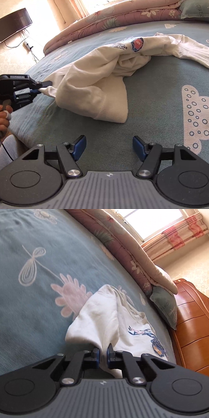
the folded pink floral quilt seen at (113, 17) vs the blue bedspread seen at (154, 96) closest - The blue bedspread
point (51, 23) vs point (68, 58) closest - Point (68, 58)
point (101, 25) vs point (173, 142) closest - Point (173, 142)
point (166, 150) vs point (41, 129) closest - Point (166, 150)
point (138, 66) observed depth - 25.5 cm
distance from the folded pink floral quilt seen at (113, 17) to the blue bedspread seen at (154, 96) - 96.3 cm
